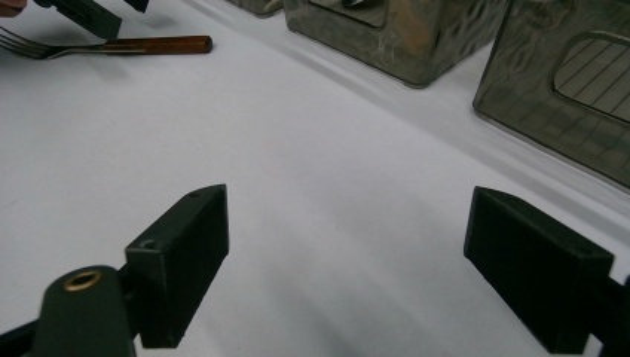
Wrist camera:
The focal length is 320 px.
**Question:** From the camera, how far is the fork at pixel column 112, row 45? No need to be exact.
**Answer:** 285 mm

**Question:** Which is the more faraway one, point column 161, row 124 or point column 336, row 186?
**Answer:** point column 161, row 124

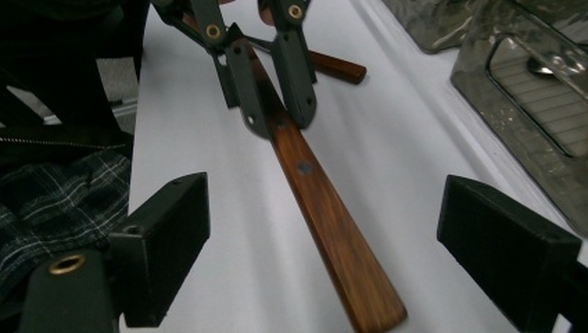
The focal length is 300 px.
**Question:** From the camera, how far is the handle at pixel column 326, row 214? No need to be exact.
**Answer:** 105 mm

**Question:** Which is the more faraway one, point column 404, row 108 or point column 504, row 272?
**Answer:** point column 404, row 108

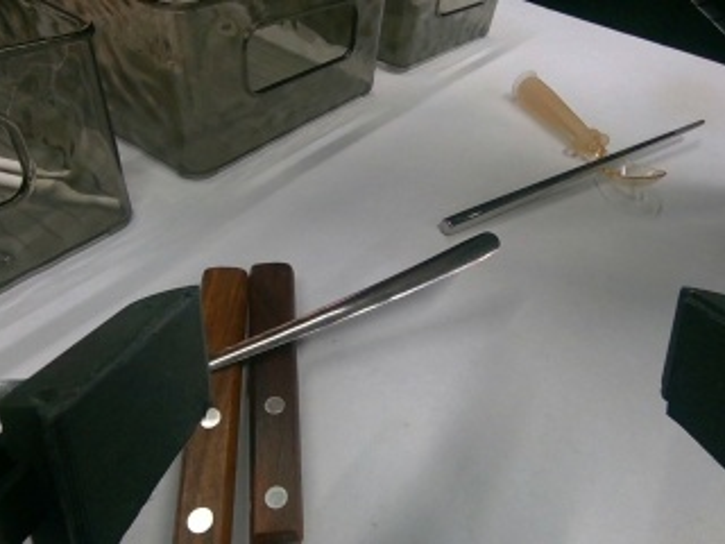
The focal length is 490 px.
**Question:** From the camera, how far is point column 612, row 513? No need to be exact.
**Answer:** 148 mm

**Question:** Which is the more faraway one, point column 211, row 223 or point column 594, row 508?
**Answer:** point column 211, row 223

